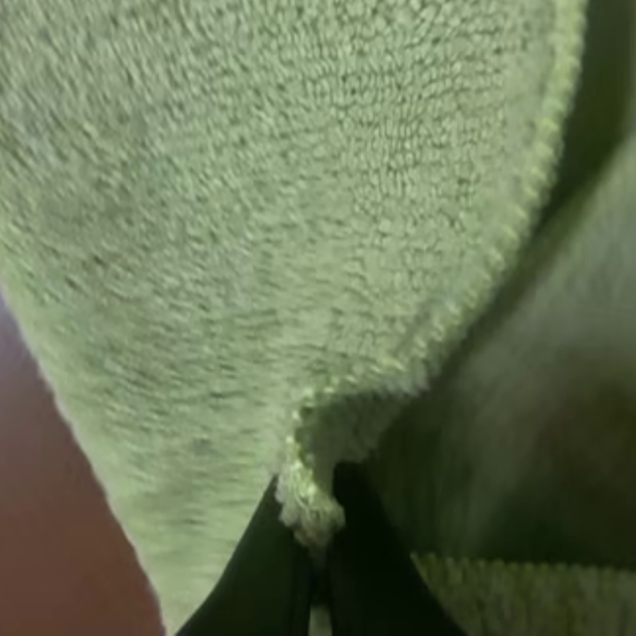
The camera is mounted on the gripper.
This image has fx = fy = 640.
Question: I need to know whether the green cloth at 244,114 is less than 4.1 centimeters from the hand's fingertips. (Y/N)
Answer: N

